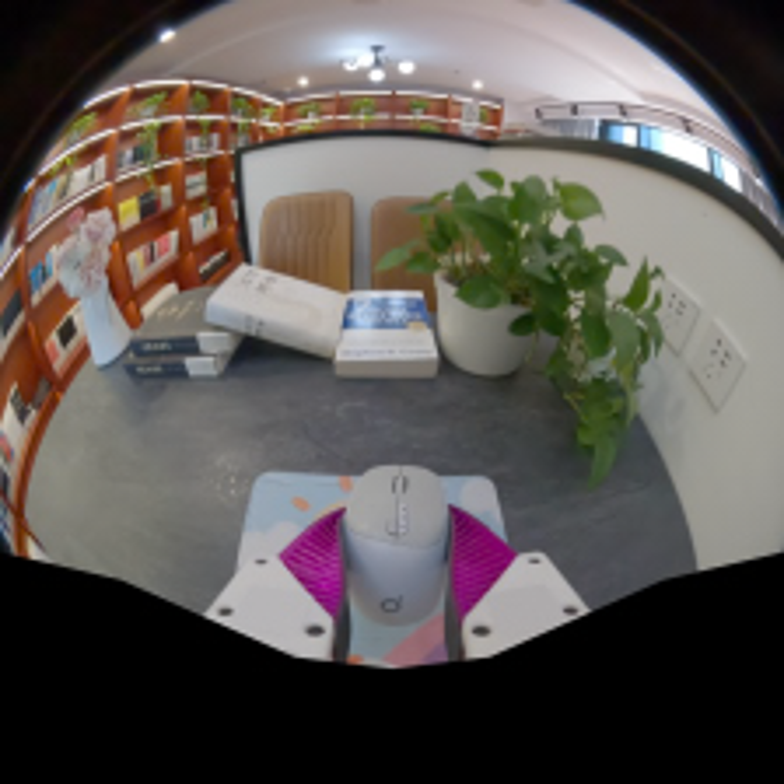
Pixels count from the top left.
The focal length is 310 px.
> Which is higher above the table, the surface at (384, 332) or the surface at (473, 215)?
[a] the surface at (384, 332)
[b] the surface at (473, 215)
[b] the surface at (473, 215)
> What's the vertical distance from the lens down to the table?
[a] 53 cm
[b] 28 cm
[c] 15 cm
[b] 28 cm
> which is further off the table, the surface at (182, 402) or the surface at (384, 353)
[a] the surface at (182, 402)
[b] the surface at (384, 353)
[b] the surface at (384, 353)
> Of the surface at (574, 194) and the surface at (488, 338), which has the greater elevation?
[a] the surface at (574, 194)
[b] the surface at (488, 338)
[a] the surface at (574, 194)
